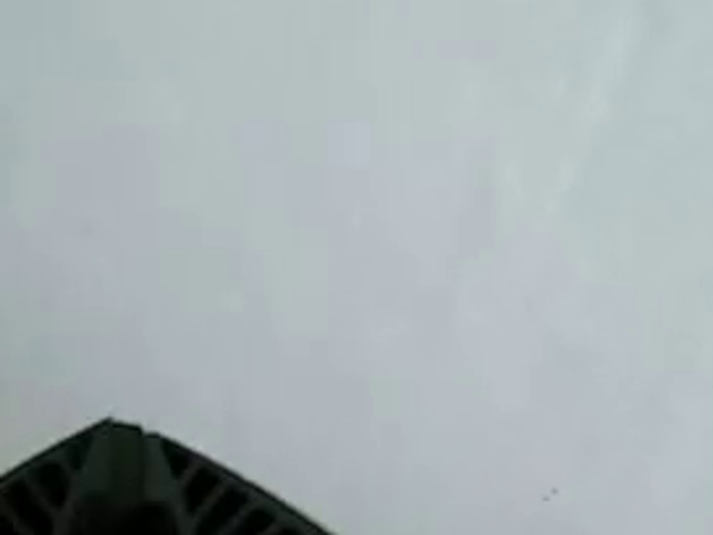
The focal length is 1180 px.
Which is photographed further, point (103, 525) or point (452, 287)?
point (452, 287)

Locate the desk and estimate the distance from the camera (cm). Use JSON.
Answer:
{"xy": [412, 56], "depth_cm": 15.5}

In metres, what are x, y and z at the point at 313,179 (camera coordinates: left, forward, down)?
(0.006, 0.159, -0.012)

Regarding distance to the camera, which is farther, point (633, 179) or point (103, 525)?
point (633, 179)

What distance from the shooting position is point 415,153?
16.0cm

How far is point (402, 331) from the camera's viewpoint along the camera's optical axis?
16.9 cm

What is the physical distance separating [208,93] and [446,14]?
0.032 m

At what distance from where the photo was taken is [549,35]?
15.6cm

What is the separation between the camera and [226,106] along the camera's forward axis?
0.507 feet

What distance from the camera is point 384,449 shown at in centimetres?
17.6

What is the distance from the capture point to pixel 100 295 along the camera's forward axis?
0.162m

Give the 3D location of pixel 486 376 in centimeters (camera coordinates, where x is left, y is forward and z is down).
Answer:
(-1.8, 17.3, 1.6)

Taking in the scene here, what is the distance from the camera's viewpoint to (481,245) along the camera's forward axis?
0.166 metres

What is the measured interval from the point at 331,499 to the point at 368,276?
0.036 m

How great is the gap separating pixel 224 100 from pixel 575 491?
0.079 meters

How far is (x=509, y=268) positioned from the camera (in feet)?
0.549

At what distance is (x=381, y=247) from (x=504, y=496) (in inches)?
1.76
